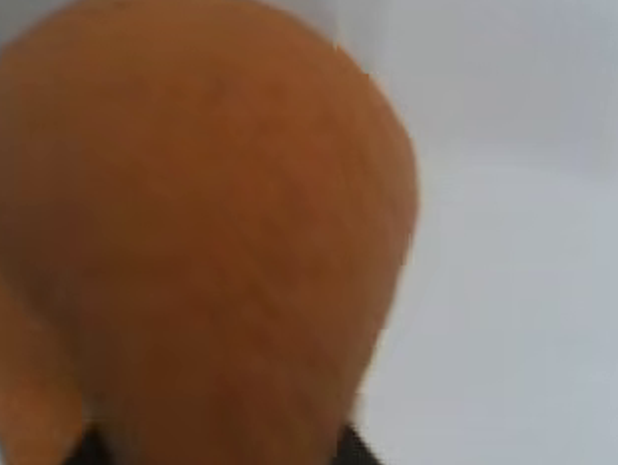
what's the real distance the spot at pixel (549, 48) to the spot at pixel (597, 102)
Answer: 11 millimeters
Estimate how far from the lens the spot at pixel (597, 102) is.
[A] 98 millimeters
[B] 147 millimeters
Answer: B
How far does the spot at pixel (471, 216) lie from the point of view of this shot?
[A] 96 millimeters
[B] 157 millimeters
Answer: B
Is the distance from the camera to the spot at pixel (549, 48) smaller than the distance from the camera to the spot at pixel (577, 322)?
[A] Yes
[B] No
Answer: A
